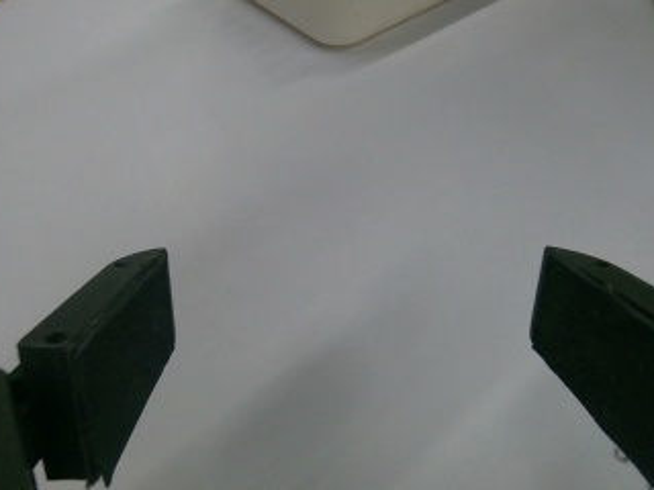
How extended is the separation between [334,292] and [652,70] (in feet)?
0.740

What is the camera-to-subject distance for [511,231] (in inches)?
7.26

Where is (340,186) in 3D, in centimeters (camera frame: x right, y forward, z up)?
(0.6, 19.9, 2.6)

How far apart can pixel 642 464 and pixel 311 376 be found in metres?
0.094

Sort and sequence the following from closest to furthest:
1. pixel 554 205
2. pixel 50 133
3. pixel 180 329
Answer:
pixel 180 329 → pixel 554 205 → pixel 50 133

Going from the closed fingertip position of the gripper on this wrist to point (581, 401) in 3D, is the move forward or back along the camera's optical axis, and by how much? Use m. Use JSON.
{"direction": "back", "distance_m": 0.026}

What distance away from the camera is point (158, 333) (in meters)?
0.089

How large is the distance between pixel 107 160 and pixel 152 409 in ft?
0.414

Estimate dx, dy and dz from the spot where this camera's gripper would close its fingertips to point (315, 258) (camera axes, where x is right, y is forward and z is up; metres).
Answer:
(-0.008, 0.062, 0.002)

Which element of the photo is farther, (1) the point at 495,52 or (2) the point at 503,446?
(1) the point at 495,52

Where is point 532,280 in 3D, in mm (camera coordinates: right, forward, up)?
(77, 171, -14)

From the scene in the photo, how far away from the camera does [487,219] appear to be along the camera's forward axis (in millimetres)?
188

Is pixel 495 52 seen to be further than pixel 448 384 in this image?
Yes

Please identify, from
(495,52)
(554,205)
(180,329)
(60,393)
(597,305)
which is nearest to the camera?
(60,393)

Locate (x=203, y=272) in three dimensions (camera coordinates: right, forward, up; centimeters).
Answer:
(-4.9, 17.2, -1.1)

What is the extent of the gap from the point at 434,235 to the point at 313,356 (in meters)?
0.071

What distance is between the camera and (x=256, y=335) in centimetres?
15.7

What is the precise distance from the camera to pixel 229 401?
0.470 feet

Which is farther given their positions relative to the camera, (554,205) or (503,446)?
(554,205)

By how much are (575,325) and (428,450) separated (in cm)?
6.9

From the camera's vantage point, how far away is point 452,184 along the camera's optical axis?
19.9cm

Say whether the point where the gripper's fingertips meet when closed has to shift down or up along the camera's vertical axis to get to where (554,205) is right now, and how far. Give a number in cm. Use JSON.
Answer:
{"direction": "up", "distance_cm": 2.4}

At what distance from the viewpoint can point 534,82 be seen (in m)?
0.244

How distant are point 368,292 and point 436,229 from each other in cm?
4.2

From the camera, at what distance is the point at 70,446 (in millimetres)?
65

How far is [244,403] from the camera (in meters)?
0.143

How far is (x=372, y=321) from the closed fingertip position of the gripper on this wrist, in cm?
5.2
